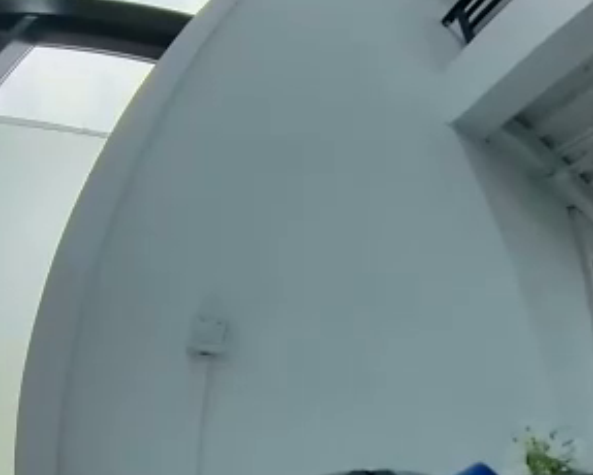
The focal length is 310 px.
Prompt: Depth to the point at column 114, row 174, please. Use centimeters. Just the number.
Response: 73.6

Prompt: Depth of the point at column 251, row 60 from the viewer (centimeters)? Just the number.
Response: 106.8

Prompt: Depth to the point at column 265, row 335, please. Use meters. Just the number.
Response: 0.682

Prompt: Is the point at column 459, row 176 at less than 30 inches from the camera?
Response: No.

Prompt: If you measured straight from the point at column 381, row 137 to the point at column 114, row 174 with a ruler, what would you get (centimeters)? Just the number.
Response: 83.1

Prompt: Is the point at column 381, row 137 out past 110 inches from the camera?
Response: No.

